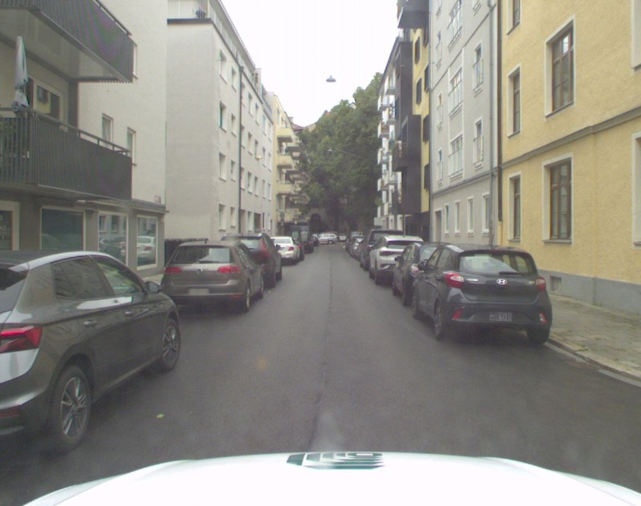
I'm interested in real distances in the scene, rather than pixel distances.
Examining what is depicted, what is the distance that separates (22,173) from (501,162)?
1500 centimetres

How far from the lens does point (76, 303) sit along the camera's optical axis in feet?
15.2

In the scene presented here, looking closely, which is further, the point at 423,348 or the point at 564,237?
the point at 564,237

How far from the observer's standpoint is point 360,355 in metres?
7.79

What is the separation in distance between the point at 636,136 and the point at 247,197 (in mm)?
32239

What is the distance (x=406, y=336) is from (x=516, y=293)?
1786mm

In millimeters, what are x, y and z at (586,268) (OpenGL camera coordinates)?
(5989, -337, -13119)

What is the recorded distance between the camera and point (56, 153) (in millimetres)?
9932

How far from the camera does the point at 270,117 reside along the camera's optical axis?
5264cm

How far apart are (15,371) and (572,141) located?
13.1 m

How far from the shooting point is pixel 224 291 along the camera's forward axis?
11.4 meters

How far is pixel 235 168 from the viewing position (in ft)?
121

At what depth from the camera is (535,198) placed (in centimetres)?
1618

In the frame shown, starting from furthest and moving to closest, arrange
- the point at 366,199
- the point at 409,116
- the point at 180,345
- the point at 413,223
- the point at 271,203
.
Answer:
the point at 366,199 > the point at 271,203 > the point at 413,223 > the point at 409,116 > the point at 180,345

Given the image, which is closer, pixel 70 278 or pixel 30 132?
pixel 70 278

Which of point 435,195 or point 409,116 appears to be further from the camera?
point 409,116

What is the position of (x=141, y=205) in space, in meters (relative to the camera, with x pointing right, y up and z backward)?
(-5.77, 1.53, -18.84)

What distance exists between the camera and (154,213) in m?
20.7

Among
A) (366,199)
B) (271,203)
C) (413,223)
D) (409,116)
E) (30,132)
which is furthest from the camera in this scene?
(366,199)

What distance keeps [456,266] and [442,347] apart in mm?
1229

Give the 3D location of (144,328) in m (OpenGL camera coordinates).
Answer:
(-1.75, -0.73, -5.83)

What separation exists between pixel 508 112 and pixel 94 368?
55.5ft

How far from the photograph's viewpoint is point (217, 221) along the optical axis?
31.4 m
